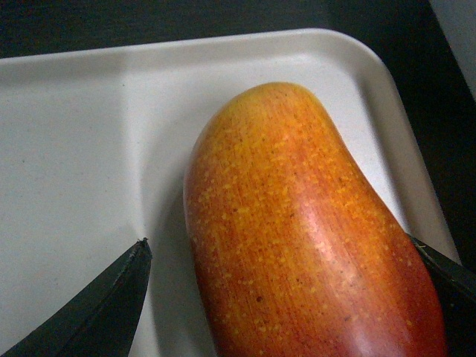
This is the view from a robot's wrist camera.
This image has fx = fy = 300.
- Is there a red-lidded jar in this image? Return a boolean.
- false
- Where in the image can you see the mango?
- (x=297, y=238)
